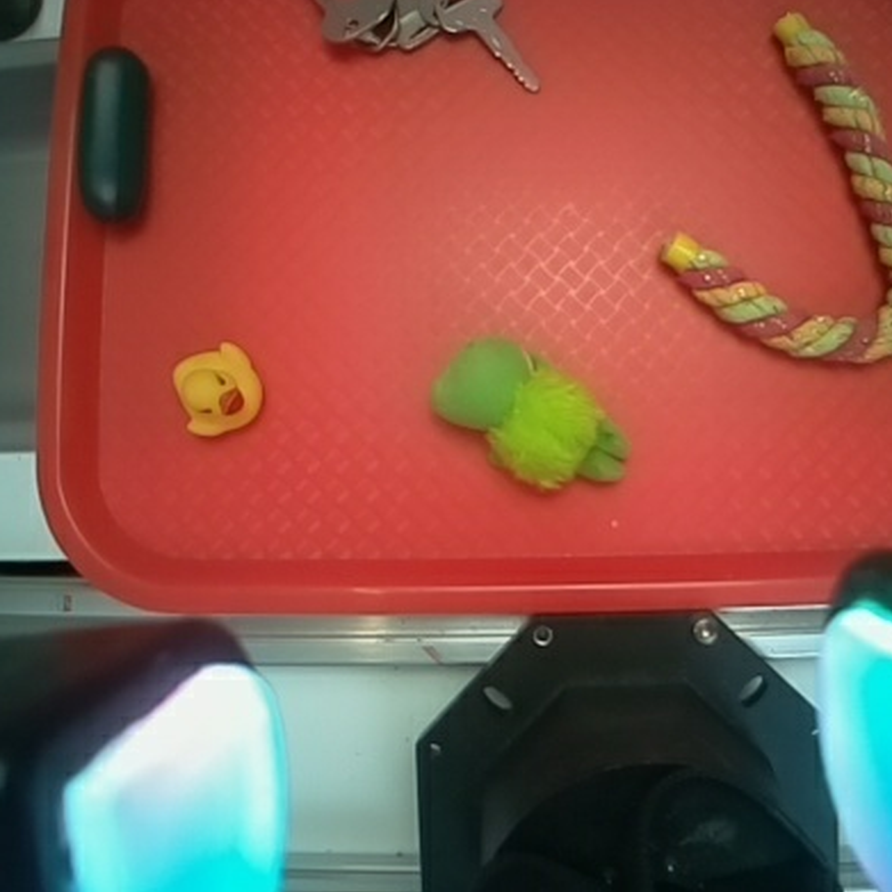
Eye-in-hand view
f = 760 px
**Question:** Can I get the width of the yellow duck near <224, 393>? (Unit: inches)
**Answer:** 1.2 in

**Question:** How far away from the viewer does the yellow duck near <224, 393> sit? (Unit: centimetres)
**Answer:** 27.7 cm

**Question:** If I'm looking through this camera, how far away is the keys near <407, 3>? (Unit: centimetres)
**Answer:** 29.2 cm

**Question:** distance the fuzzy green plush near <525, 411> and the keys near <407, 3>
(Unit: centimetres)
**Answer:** 17.0 cm

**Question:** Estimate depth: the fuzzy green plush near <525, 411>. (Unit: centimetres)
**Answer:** 26.5 cm

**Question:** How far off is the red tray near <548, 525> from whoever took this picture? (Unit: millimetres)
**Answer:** 282 mm

